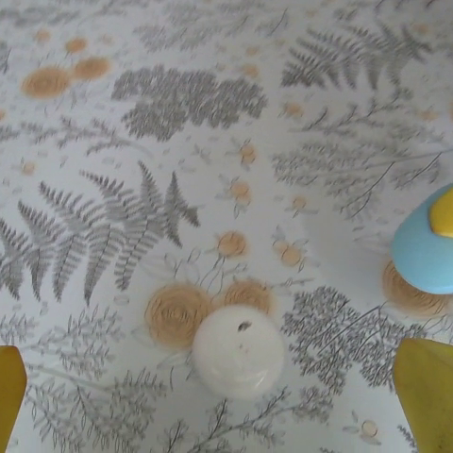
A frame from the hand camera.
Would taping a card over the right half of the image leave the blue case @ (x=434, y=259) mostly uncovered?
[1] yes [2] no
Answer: 2
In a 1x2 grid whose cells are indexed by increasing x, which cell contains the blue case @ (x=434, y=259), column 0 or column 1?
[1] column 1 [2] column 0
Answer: 1
